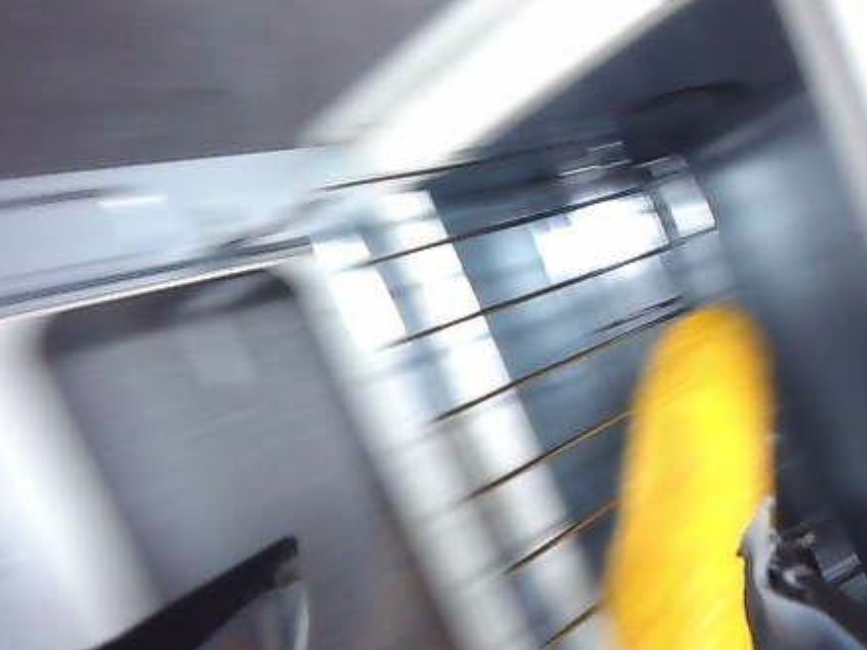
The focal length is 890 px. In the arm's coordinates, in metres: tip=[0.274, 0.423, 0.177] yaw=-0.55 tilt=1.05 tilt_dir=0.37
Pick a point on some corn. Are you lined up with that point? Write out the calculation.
Corn: pixel (692, 514)
Going straight down, the gripper lands at: (85, 643)
Error right in the picture: about 0.118 m
Error up in the picture: about 0.039 m
Picture right, in the arm's axes = (cos(yaw), sin(yaw)) = (cos(-0.55), sin(-0.55)) = (0.853, -0.523)
Picture up, in the arm's axes = (-sin(yaw), cos(yaw)) = (0.523, 0.853)
Move = error right * picture right + error up * picture up = 0.118 * (0.853, -0.523) + 0.039 * (0.523, 0.853) = (0.121, -0.028) m
New position = tip + move = (0.274, 0.423) + (0.121, -0.028) = (0.395, 0.395) m
Distance to move = sqrt(0.121^2 + (-0.028)^2) = 0.124 m
Lined up (within 0.02 m)? 0.124 >= 0.02, so no
